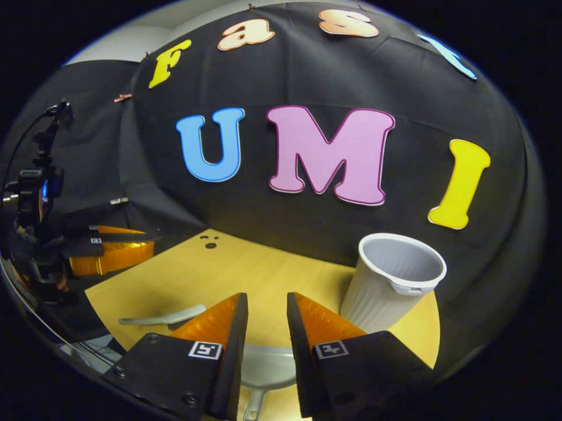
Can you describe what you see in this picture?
My two gripper fingers reach over a round yellowish table holding a grey-white bin and a dustpan-like item, with another robot gripper at the left and colourful letters on a black cloth backdrop.
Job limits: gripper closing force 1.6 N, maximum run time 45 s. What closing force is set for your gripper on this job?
The gripper closing force is set to 1.6 N.
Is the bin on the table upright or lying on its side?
Upright.
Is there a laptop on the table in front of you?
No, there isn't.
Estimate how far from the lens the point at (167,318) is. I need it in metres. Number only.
0.313
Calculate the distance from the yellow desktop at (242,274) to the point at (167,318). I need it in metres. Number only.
0.338
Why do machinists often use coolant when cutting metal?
Coolant carries away heat and reduces friction, which helps the cutting tool last longer.
